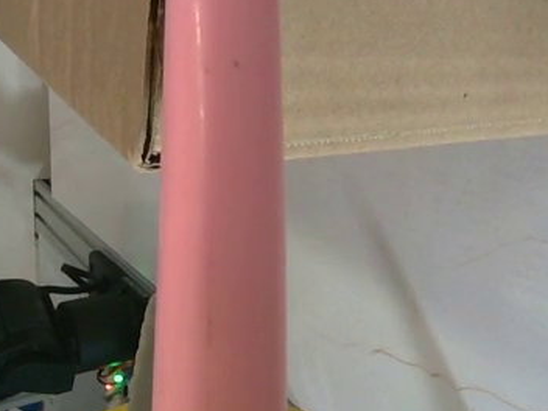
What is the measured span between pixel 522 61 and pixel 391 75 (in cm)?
4.8

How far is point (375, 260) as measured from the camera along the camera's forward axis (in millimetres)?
296

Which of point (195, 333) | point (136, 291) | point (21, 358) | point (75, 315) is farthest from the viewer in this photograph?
point (136, 291)

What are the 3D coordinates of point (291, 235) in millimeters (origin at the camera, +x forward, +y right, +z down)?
(344, 9, 17)

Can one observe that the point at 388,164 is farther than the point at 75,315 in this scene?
No

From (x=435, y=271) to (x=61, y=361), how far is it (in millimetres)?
305

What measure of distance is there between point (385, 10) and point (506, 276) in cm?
14.1

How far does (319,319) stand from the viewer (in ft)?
1.09

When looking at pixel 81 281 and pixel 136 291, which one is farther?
pixel 81 281

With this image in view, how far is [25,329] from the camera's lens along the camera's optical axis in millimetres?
429

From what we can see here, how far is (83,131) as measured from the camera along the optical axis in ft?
1.95

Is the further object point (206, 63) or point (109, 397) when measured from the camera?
point (109, 397)

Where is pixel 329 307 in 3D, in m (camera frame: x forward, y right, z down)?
(0.327, 0.028, 0.054)

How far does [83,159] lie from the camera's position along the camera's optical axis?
60.3 cm

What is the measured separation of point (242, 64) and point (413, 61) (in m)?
0.09

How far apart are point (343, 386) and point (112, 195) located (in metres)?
0.31

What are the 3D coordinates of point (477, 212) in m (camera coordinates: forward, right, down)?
(0.250, 0.079, 0.003)

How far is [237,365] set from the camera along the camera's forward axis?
0.06m

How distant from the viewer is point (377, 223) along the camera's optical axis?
0.959 feet

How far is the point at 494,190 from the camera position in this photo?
0.796ft

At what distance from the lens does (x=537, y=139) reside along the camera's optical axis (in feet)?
0.75

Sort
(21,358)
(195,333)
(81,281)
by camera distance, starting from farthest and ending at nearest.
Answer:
1. (81,281)
2. (21,358)
3. (195,333)

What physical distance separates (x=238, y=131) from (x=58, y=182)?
65.8cm
